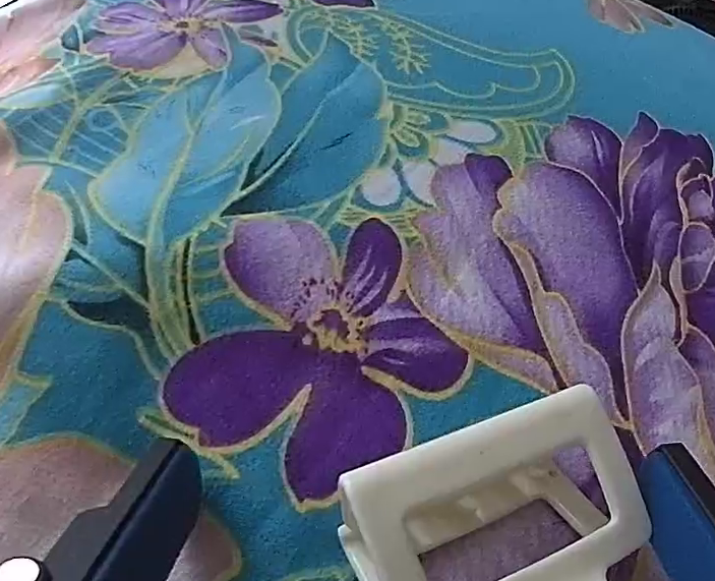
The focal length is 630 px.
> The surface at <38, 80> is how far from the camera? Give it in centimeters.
approximately 19.0 centimeters
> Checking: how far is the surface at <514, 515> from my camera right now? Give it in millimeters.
approximately 122 millimeters
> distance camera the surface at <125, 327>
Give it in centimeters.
approximately 13.6 centimeters
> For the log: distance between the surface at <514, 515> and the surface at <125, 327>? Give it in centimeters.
approximately 9.4 centimeters
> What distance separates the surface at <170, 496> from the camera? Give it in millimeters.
approximately 101 millimeters
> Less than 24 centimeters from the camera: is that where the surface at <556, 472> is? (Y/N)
Y
